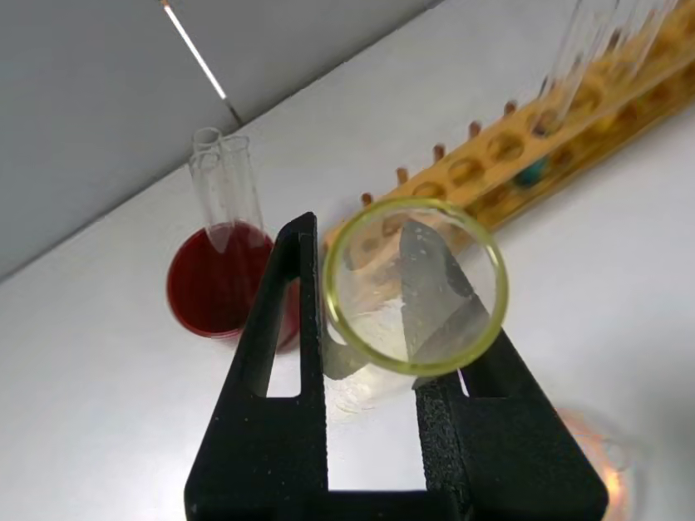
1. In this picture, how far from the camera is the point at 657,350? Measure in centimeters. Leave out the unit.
37.7
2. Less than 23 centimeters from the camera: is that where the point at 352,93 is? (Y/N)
N
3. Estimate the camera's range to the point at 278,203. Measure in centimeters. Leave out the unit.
46.9
